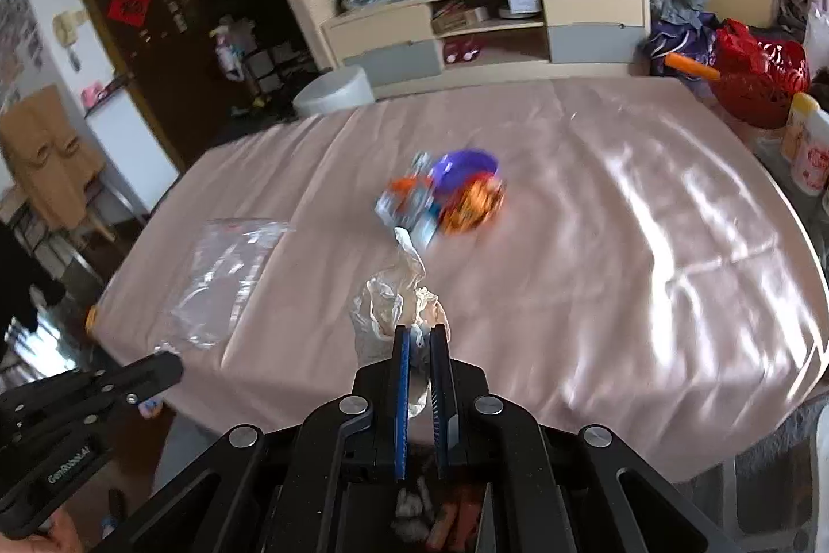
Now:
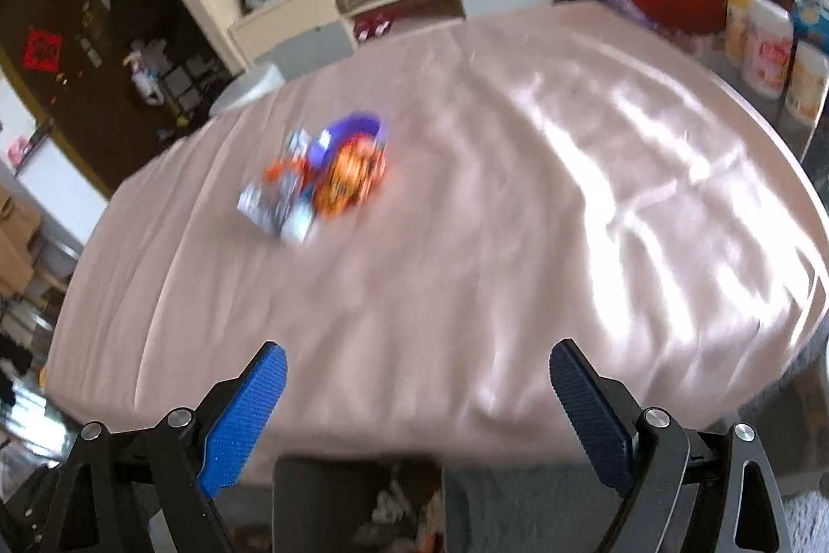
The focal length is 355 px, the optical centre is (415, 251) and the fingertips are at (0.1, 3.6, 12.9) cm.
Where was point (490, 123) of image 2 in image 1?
[587, 183]
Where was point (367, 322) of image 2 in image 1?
[482, 325]
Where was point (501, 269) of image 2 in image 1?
[588, 303]
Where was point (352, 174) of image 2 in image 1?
[479, 204]
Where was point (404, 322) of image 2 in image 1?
[512, 331]
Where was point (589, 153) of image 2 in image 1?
[661, 225]
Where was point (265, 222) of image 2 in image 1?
[394, 227]
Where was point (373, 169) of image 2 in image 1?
[495, 203]
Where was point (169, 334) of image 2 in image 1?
[273, 307]
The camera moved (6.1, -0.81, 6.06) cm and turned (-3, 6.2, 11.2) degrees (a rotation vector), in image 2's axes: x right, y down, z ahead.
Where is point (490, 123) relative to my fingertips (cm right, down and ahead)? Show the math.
In image 1: (587, 183)
Lens distortion: too large to triangulate
Estimated depth ≈ 29.2 cm
Right of the camera ≈ 6.6 cm
Down from the camera ≈ -11.2 cm
From the fingertips = (right, down, depth) - fingertips = (6.6, -11.2, 29.2) - (0.1, 3.6, 12.9) = (6.5, -14.8, 16.3) cm
Between the fingers? no
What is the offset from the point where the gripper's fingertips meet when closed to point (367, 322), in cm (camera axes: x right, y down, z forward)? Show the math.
In image 1: (482, 325)
Lens distortion: small
Corrected for the turn = (482, 325) rotated by (3, -6.2, -11.2) degrees = (454, 295)
Parallax in x = 454 - 367 = 87 px
Pixels from centre = 454 - 415 = 39 px
Depth = (focal length × move right - pixels from centre × move ahead) / parallax = (355 × 6.1 - 39 × 6.06) / 87 = (2165.5 - 236.34) / 87 = 1929.16 / 87 = 22.2 cm
Right of the camera = (x - centre x) × depth / focal length = (367 - 415) × 22.2 / 355 = -3.0 cm
Down from the camera = (y - centre y) × depth / focal length = (322 - 251) × 22.2 / 355 = 4.4 cm
From the fingertips = (right, down, depth) - fingertips = (-3.0, 4.4, 22.2) - (0.1, 3.6, 12.9) = (-3.1, 0.8, 9.3) cm
Between the fingers? no
